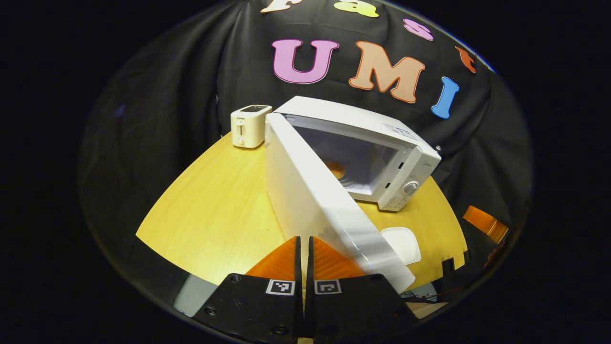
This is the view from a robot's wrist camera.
Report the depth value at the microwave oven door located at (324, 205). (Unit: inches) Return JSON.
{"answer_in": 5.2}
What's the depth of the spot at pixel (326, 253) in this frame (inches)? Return JSON.
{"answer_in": 4.2}
Depth to the spot at pixel (411, 106), please. (Unit: inches) Return JSON.
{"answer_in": 21.1}
Estimate depth: the toaster located at (249, 125). (Unit: inches) Return JSON.
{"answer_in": 20.9}
Which is closer to where the photo was taken from, the spot at pixel (325, 204) or the spot at pixel (236, 275)? Return JSON.
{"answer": "spot at pixel (236, 275)"}
Which one is more in the foreground, the spot at pixel (206, 205) or the spot at pixel (334, 170)? Return JSON.
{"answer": "spot at pixel (206, 205)"}
please estimate depth for the spot at pixel (317, 242)
(Unit: inches) Return JSON.
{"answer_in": 4.8}
